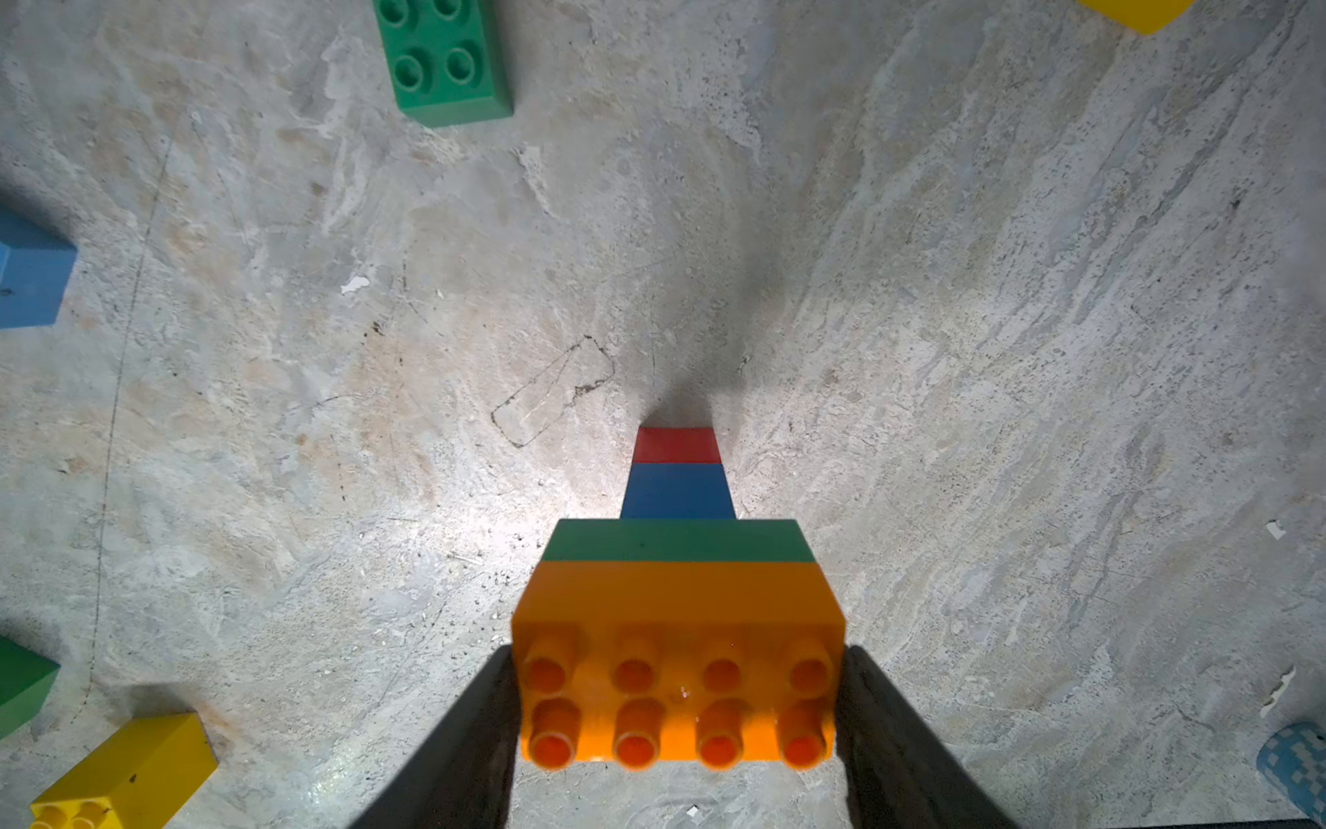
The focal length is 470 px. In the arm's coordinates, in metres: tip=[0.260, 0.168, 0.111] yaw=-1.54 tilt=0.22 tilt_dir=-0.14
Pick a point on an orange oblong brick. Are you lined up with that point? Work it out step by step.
Orange oblong brick: pixel (678, 668)
Where the gripper would land: (678, 675)
Error right in the picture ≈ 0.000 m
Error up in the picture ≈ 0.006 m
Picture right, in the arm's axes = (cos(yaw), sin(yaw)) = (cos(-1.54), sin(-1.54)) = (0.031, -1.000)
Picture up, in the arm's axes = (-sin(yaw), cos(yaw)) = (1.000, 0.031)
Move = error right × picture right + error up × picture up = 0.000 × (0.031, -1.000) + 0.006 × (1.000, 0.031) = (0.006, 0.000) m
Target = tip + move = (0.260, 0.168) + (0.006, 0.000) = (0.266, 0.168) m
Distance to move = √(0.006² + 0.000²) = 0.006 m
Lined up (within 0.02 m)? 0.006 < 0.02, so yes
